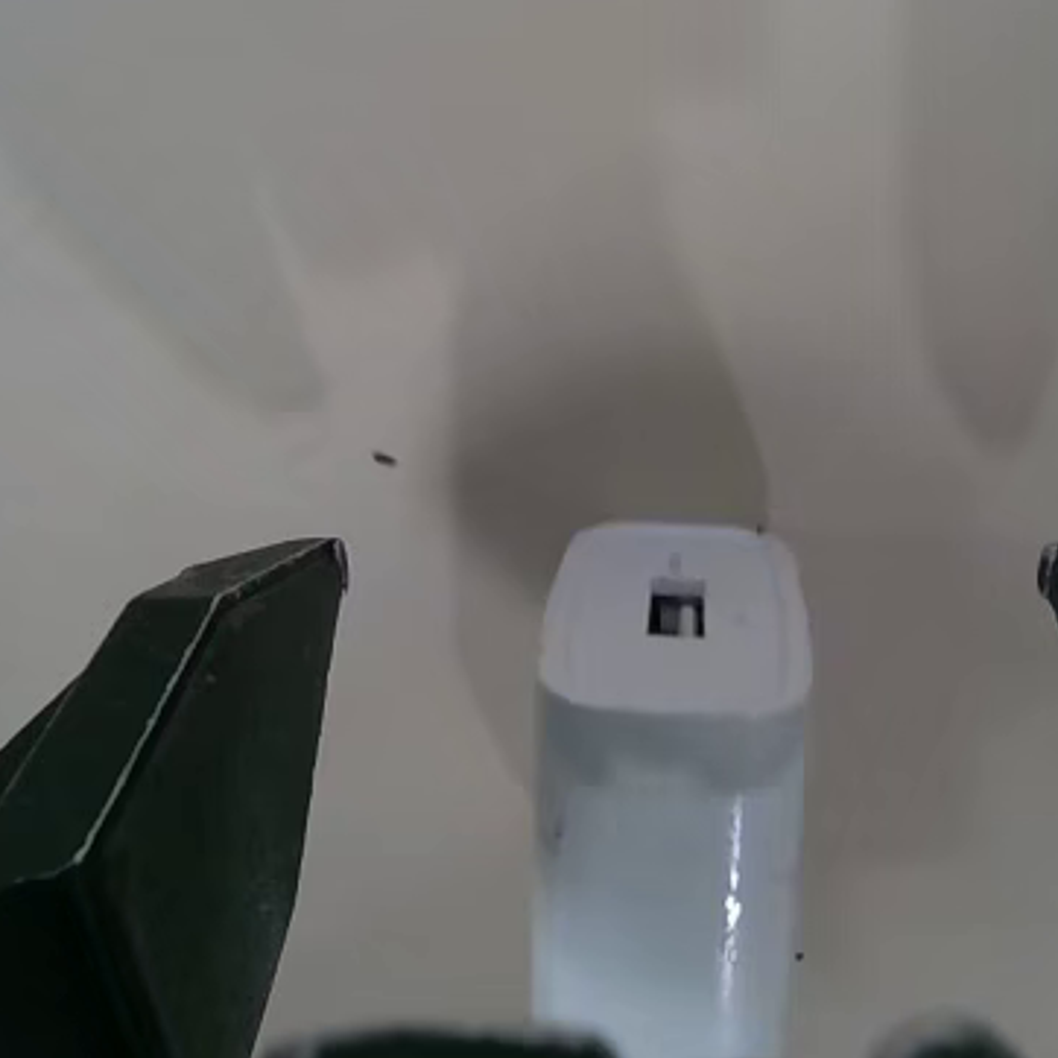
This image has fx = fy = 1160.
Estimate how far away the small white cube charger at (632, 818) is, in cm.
10.3
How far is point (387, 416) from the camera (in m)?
0.127
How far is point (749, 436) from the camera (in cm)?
12.4
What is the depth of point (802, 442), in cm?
12.3
